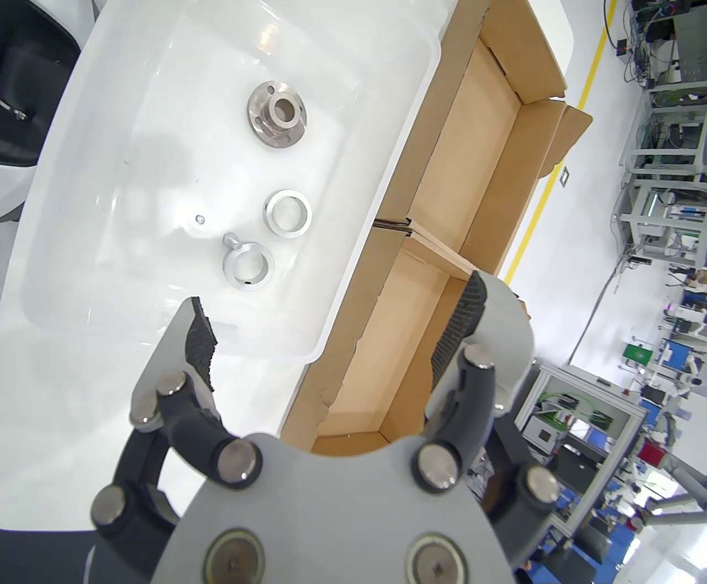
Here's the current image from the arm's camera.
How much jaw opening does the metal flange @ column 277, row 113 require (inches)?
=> 2.0 inches or so.
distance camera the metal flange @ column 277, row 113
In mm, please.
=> 234 millimeters from the camera.
